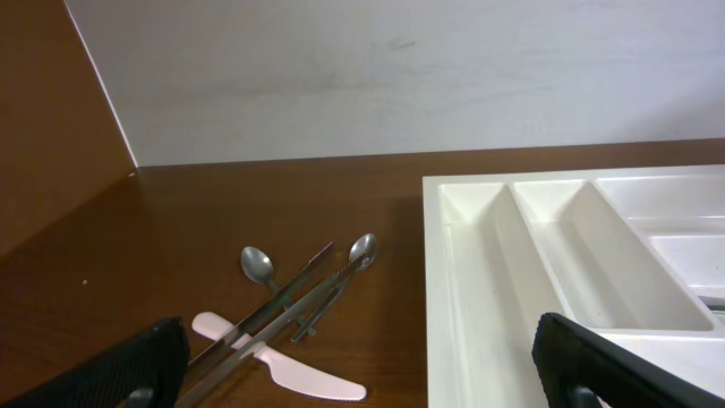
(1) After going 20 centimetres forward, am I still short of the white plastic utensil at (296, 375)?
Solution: no
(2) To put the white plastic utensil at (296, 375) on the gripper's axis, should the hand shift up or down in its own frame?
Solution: You'd move down.
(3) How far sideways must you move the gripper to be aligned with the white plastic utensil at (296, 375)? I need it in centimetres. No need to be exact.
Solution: That's 5 centimetres to the left.
